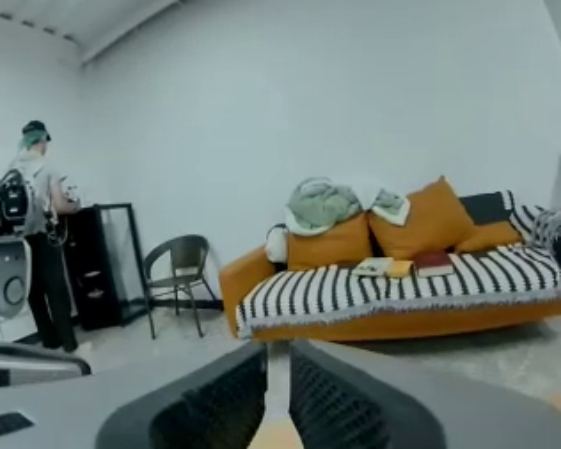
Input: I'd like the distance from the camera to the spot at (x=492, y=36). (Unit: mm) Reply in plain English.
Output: Looking through the camera, the spot at (x=492, y=36) is about 1269 mm away.
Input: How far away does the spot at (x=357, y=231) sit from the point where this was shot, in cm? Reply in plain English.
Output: The spot at (x=357, y=231) lies at roughly 152.8 cm from the camera.
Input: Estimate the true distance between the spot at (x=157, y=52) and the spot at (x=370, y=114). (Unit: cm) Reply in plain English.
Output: Measured in 3D, the distance from the spot at (x=157, y=52) to the spot at (x=370, y=114) is 201.5 cm.
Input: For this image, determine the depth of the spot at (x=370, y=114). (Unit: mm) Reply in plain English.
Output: Seen from the camera, the spot at (x=370, y=114) lies at a depth of 1631 mm.
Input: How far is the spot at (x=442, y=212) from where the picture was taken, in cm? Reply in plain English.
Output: The spot at (x=442, y=212) has a depth from the camera of 136.7 cm.
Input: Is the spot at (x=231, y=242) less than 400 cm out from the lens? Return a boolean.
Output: true
